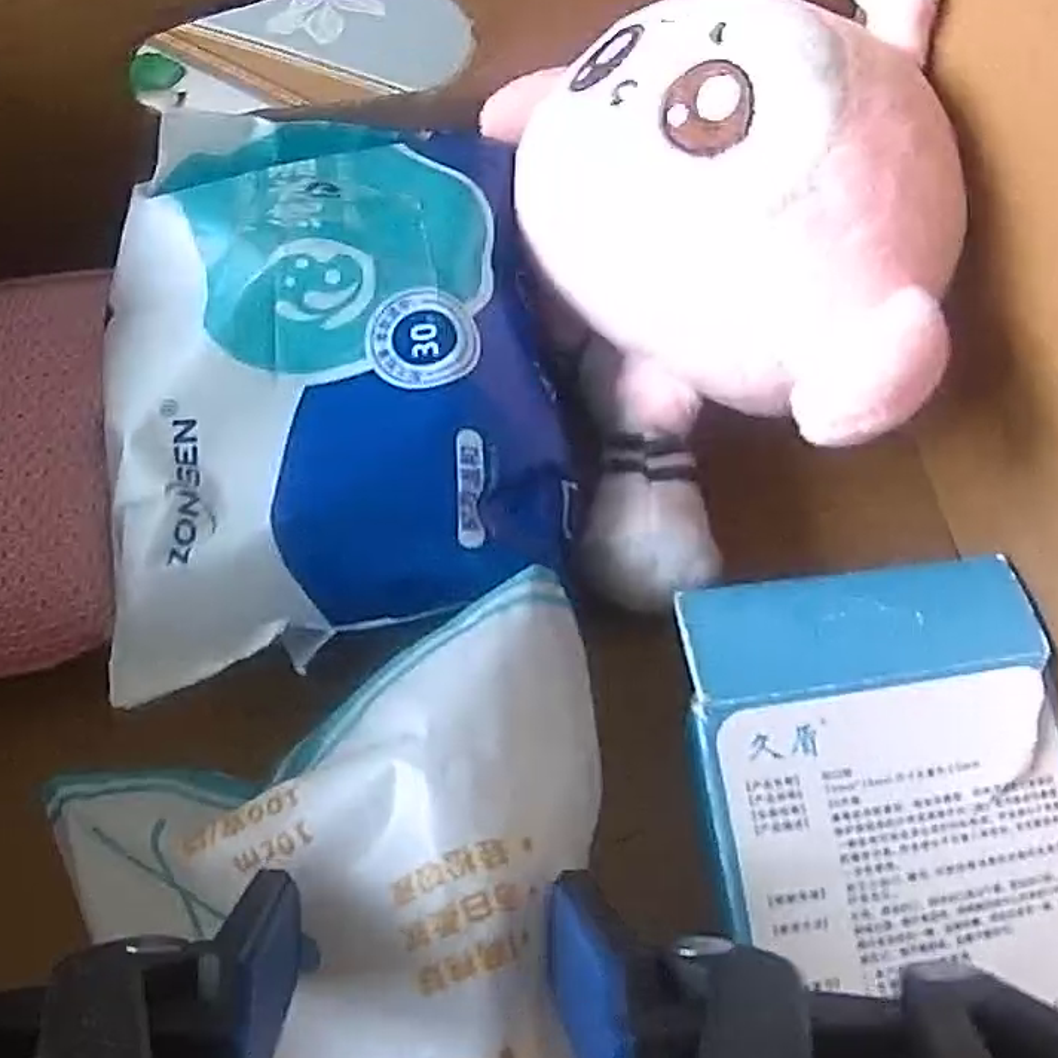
An arrow drawn on the photo from the pink plush to the wipes pack points which way horizontally, right or left?
Left.

If every pixel's y is replaced by the image height minus y, which side of the pink plush does the wipes pack land on, right or left?
Left.

If you pan a magnifier upward starting at the photo's bottom edge, which of the pink plush or the wipes pack does it pass over first?
The wipes pack.

